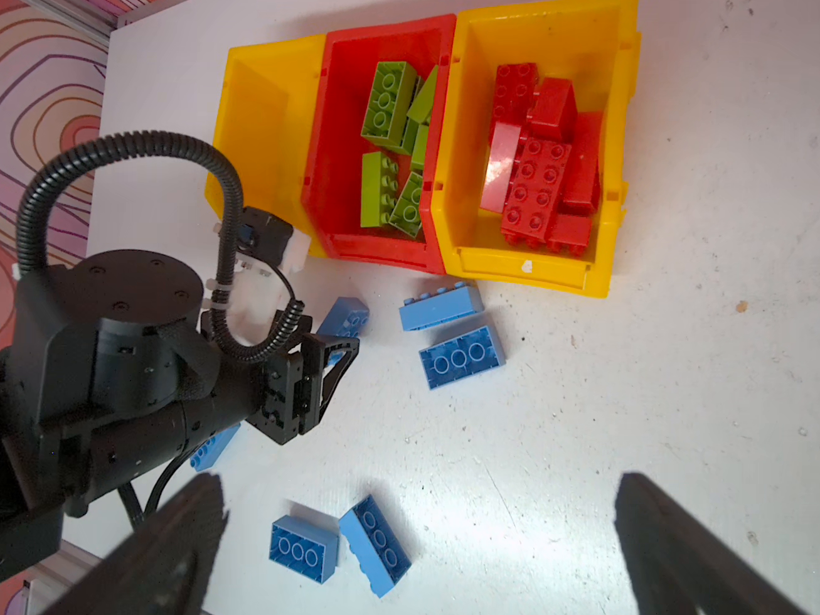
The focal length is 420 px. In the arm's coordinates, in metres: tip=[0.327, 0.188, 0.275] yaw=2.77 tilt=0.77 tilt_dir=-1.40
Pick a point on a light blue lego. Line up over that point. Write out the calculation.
Light blue lego: pixel (302, 544)
Where the gripper would land: (562, 379)
Offset right in the image ≈ -0.235 m
Offset up in the image ≈ -0.143 m
Image right, in the arm's axes = (cos(yaw), sin(yaw)) = (cos(2.77), sin(2.77)) = (-0.932, 0.363)
Image up, in the arm's axes = (-sin(yaw), cos(yaw)) = (-0.363, -0.932)
Move = offset right * image right + offset up * image up = -0.235 * (-0.932, 0.363) + (-0.143) * (-0.363, -0.932) = (0.271, 0.048) m
New position = tip + move = (0.327, 0.188) + (0.271, 0.048) = (0.598, 0.236) m
Distance to move = sqrt(0.271^2 + 0.048^2) = 0.275 m
Lined up before the move (within 0.02 m)? 0.275 >= 0.02, so no
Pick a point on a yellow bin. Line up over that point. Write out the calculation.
Yellow bin: pixel (578, 34)
Where the gripper would land: (562, 379)
Offset right in the image ≈ 0.032 m
Offset up in the image ≈ 0.226 m
Image right, in the arm's axes = (cos(yaw), sin(yaw)) = (cos(2.77), sin(2.77)) = (-0.932, 0.363)
Image up, in the arm's axes = (-sin(yaw), cos(yaw)) = (-0.363, -0.932)
Move = offset right * image right + offset up * image up = 0.032 * (-0.932, 0.363) + 0.226 * (-0.363, -0.932) = (-0.112, -0.199) m
New position = tip + move = (0.327, 0.188) + (-0.112, -0.199) = (0.215, -0.011) m
Distance to move = sqrt((-0.112)^2 + (-0.199)^2) = 0.228 m
Lined up before the move (within 0.02 m)? 0.228 >= 0.02, so no
